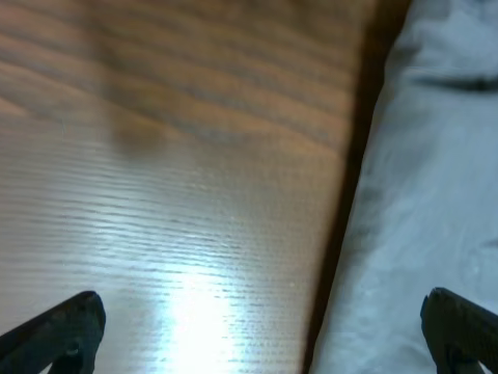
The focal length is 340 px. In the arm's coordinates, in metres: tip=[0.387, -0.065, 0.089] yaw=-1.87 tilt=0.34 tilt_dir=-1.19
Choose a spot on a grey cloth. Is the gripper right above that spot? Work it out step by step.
Grey cloth: at (472, 217)
Spot straight below the gripper: (215, 206)
Gap right in the picture ≈ 0.166 m
Gap up in the picture ≈ -0.015 m
Picture right, in the arm's axes = (cos(yaw), sin(yaw)) = (cos(-1.87), sin(-1.87)) = (-0.295, -0.956)
Picture up, in the arm's axes = (-sin(yaw), cos(yaw)) = (0.956, -0.295)
Move = gap right × picture right + gap up × picture up = 0.166 × (-0.295, -0.956) + (-0.015) × (0.956, -0.295) = (-0.063, -0.154) m
Target = tip + move = (0.387, -0.065) + (-0.063, -0.154) = (0.324, -0.219) m
Distance to move = √((-0.063)² + (-0.154)²) = 0.166 m
Lined up (within 0.02 m)? 0.166 ≥ 0.02, so no
